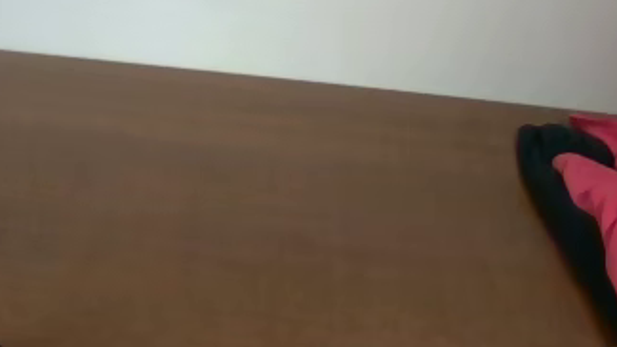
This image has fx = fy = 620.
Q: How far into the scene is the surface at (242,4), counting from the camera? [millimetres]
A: 588 millimetres
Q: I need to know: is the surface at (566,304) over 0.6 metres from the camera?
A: No
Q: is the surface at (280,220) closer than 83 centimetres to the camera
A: Yes
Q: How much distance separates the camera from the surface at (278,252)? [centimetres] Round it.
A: 39 centimetres
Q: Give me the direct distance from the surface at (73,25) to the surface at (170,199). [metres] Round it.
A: 0.28 metres
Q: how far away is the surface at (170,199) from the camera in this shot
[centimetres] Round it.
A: 43 centimetres
